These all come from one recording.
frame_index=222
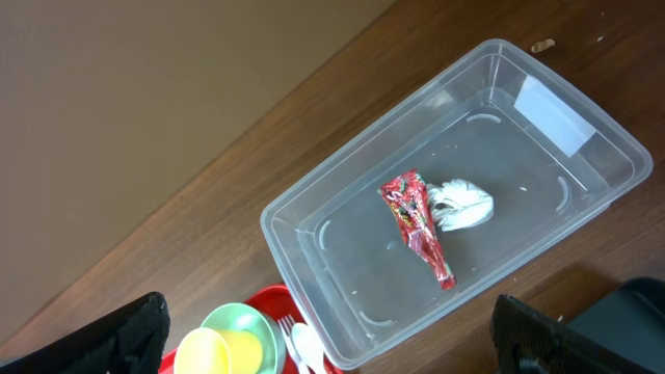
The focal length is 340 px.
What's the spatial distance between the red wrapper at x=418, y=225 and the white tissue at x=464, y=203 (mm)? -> Roughly 55 mm
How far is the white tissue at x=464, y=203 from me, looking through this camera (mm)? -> Roughly 369 mm
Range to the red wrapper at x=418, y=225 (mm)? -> Roughly 373 mm
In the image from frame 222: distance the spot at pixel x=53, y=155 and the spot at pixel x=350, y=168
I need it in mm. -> Roughly 357 mm
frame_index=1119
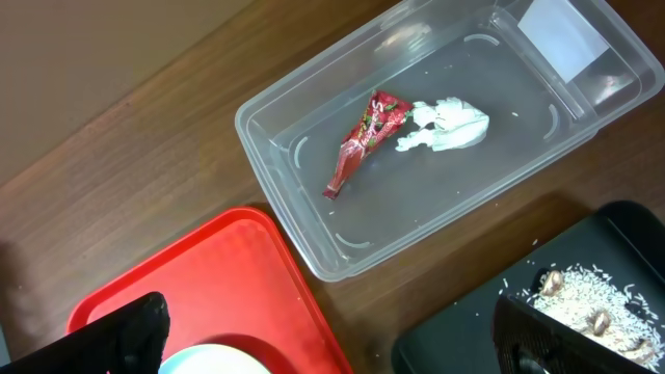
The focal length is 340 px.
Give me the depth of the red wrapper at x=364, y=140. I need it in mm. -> Roughly 373 mm
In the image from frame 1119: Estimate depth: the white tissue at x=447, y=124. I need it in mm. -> Roughly 352 mm
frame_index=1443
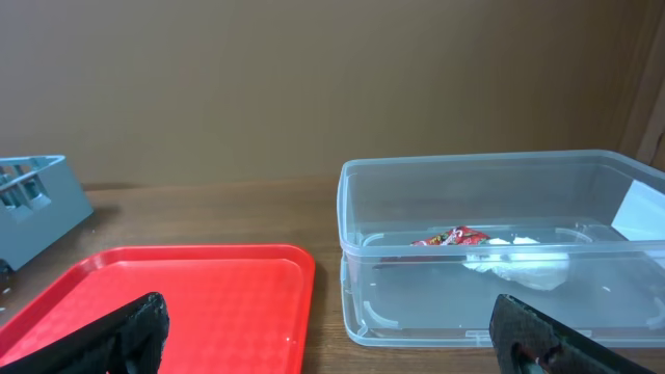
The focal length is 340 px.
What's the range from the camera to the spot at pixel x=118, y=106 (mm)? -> Roughly 585 mm
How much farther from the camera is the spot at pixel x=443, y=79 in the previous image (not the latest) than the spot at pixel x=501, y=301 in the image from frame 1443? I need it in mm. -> 296 mm
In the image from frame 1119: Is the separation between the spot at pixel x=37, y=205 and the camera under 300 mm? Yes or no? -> No
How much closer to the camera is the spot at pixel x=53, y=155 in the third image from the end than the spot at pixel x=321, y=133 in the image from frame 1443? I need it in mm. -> 199 mm
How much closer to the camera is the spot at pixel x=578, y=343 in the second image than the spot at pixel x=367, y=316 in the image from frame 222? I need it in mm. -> 331 mm
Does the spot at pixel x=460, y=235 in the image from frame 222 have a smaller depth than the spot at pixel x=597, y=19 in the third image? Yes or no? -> Yes
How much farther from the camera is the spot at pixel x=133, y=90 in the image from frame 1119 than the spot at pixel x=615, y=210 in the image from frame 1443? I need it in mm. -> 96 mm
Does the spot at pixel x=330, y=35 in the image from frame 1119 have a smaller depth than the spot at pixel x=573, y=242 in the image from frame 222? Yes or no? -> No
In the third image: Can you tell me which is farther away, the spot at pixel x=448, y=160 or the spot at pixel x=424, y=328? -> The spot at pixel x=448, y=160
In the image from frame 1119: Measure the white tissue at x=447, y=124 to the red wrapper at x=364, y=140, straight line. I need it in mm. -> Roughly 89 mm
